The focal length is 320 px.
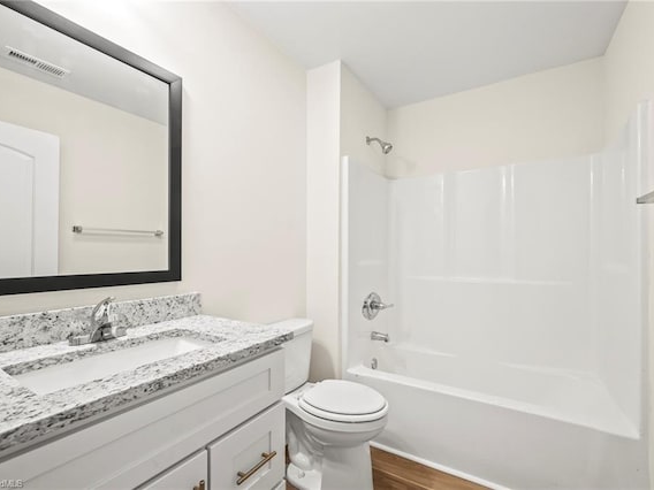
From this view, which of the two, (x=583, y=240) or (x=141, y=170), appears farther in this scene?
(x=583, y=240)

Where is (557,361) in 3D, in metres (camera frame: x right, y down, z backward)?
(1.52, 0.77, -2.07)

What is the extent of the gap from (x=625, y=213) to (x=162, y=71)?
2.27 metres

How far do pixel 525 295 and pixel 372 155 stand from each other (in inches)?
59.1

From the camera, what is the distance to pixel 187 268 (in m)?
1.46

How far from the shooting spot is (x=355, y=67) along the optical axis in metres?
2.19

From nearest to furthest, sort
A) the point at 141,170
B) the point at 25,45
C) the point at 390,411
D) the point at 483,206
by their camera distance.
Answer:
the point at 25,45 → the point at 141,170 → the point at 390,411 → the point at 483,206

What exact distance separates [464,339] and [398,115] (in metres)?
1.91

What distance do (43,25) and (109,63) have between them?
192 millimetres

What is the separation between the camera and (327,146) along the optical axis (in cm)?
214

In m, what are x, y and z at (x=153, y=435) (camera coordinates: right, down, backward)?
(-0.39, 0.43, -0.75)

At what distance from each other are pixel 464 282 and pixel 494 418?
105 centimetres

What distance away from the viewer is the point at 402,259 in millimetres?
2670

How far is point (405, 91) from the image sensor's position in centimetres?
250

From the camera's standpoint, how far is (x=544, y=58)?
2.04 m

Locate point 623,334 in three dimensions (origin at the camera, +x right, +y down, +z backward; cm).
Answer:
(149, 45, -156)

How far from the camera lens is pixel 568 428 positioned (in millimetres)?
1388

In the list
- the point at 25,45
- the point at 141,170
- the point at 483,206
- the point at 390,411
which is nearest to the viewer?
the point at 25,45

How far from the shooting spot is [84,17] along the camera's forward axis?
3.84 feet

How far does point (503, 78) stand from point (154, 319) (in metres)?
2.65

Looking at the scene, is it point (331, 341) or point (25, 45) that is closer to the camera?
point (25, 45)

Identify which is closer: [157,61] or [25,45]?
[25,45]

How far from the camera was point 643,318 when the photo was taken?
1.33 meters
